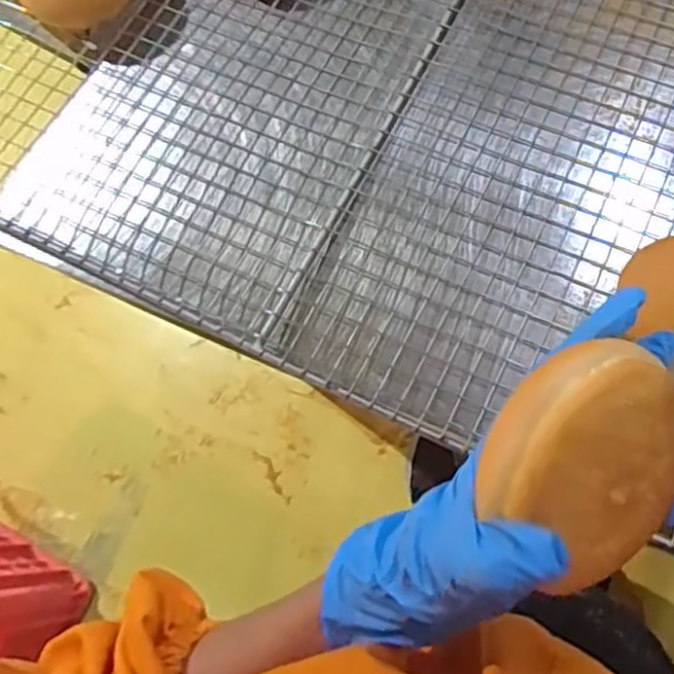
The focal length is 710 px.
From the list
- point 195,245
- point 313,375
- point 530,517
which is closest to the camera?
point 530,517

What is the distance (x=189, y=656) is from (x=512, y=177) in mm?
408

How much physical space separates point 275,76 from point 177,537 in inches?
40.77

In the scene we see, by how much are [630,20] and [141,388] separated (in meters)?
1.29

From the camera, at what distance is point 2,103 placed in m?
0.75

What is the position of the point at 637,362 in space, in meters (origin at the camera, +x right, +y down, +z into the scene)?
(0.114, 0.010, 0.258)

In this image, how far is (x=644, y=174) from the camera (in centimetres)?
56.2

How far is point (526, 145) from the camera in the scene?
596mm

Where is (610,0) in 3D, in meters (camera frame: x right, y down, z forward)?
(0.259, -0.325, 0.604)

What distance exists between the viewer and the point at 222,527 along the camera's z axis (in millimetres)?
1500

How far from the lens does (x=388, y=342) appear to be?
0.59m

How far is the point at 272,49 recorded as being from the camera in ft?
2.29

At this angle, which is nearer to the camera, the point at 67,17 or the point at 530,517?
the point at 530,517

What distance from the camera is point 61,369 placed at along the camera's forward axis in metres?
1.70

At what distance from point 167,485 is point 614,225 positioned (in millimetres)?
1146

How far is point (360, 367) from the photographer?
594 millimetres

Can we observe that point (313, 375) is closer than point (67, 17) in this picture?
Yes

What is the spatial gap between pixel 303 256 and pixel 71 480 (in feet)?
3.64

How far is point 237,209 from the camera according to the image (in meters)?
0.66

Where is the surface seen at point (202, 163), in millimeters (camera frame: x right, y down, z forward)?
(-115, -163, 679)

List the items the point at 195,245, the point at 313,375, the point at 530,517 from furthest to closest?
the point at 195,245 > the point at 313,375 > the point at 530,517

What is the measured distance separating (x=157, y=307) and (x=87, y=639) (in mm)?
291

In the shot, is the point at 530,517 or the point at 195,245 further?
the point at 195,245
